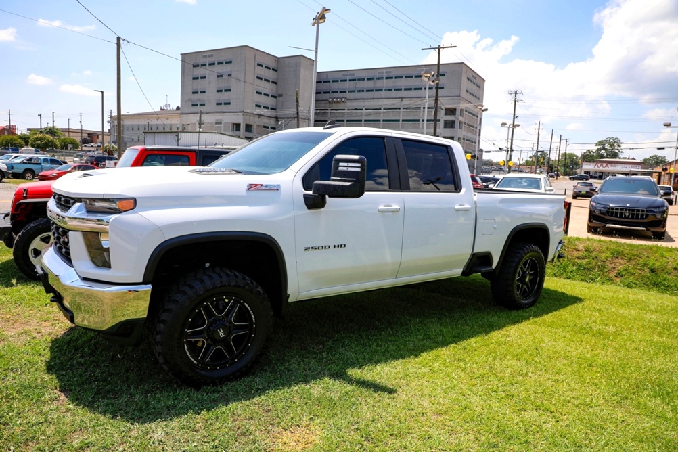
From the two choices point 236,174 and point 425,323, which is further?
point 425,323

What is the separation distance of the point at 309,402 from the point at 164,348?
1.05 metres

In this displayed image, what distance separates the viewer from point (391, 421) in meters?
3.20

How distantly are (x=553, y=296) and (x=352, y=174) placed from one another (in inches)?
178

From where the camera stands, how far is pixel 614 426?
10.7 ft

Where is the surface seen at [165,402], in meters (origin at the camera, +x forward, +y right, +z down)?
(3.29, -1.16, 1.19)

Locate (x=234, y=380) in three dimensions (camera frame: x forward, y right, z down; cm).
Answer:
(363, -77, 114)

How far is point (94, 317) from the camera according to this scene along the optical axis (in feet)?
10.5

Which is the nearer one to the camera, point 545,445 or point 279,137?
point 545,445

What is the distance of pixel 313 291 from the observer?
407 centimetres

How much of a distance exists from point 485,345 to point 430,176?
1719mm

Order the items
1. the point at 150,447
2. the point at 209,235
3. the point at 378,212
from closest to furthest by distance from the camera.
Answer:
the point at 150,447 → the point at 209,235 → the point at 378,212

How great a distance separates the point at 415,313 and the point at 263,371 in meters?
2.33

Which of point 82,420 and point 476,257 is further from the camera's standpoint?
point 476,257

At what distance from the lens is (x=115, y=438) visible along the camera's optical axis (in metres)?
2.89

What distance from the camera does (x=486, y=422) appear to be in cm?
325

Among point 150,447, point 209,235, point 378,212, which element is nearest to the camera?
point 150,447

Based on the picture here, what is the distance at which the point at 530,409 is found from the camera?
3447 millimetres

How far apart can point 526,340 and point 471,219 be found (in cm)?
131

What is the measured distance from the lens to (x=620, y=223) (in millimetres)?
13188

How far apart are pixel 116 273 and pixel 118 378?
955mm

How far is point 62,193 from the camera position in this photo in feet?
11.3

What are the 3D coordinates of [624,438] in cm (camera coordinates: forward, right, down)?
(313, 182, 135)
